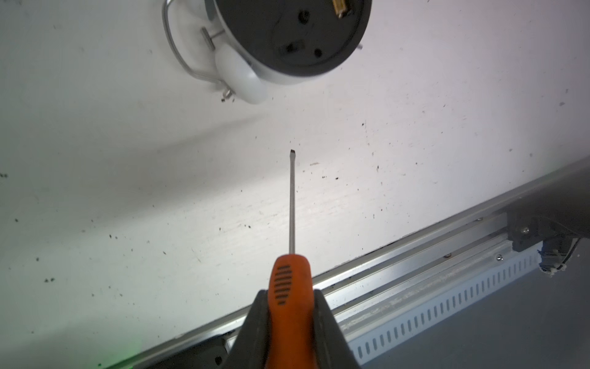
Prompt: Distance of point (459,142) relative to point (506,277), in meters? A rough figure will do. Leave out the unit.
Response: 0.23

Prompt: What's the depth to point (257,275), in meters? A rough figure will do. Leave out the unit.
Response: 0.22

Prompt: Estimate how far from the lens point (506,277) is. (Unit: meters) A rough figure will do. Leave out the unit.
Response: 0.32

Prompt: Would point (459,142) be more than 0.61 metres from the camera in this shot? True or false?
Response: false

